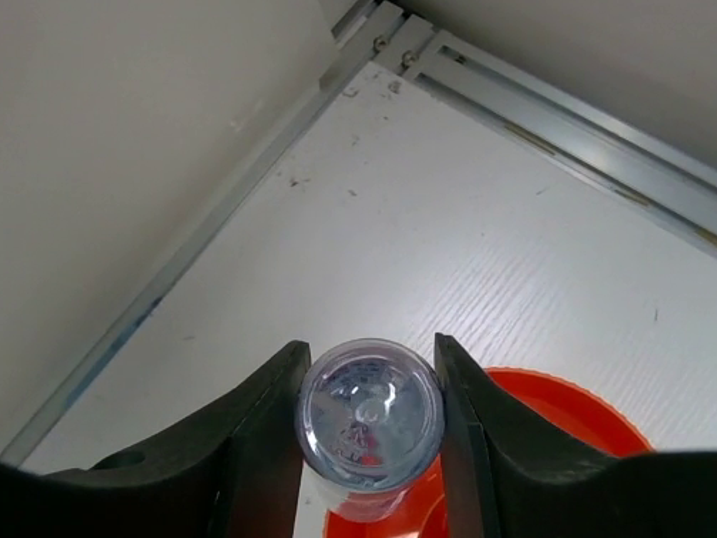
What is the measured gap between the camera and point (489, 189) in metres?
0.375

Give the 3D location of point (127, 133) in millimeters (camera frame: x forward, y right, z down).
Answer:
(341, -136, -80)

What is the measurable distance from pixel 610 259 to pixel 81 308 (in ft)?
1.146

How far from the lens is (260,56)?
38.6cm

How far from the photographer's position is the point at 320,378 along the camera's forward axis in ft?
0.384

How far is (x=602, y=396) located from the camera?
316 millimetres

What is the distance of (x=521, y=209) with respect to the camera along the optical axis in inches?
14.36

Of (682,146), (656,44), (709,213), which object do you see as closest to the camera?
(656,44)

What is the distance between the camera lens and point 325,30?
42.1cm

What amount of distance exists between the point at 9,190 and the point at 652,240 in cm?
36.7

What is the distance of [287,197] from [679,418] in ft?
0.946

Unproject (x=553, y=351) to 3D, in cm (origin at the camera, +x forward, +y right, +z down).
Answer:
(33.1, 11.7, 5.0)

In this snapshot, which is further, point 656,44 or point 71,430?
point 71,430

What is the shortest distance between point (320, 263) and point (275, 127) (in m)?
0.120

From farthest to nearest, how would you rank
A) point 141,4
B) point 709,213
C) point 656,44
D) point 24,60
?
point 709,213
point 656,44
point 141,4
point 24,60

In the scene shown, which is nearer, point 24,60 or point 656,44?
point 24,60

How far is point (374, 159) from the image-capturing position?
40.3 centimetres

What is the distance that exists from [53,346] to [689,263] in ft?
1.363

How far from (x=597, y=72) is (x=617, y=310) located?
0.548 feet

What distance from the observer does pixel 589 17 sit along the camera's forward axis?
1.129 feet

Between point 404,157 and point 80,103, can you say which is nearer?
point 80,103

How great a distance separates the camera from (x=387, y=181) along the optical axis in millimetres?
395

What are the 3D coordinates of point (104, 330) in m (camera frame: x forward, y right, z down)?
(0.412, -0.181, 0.044)
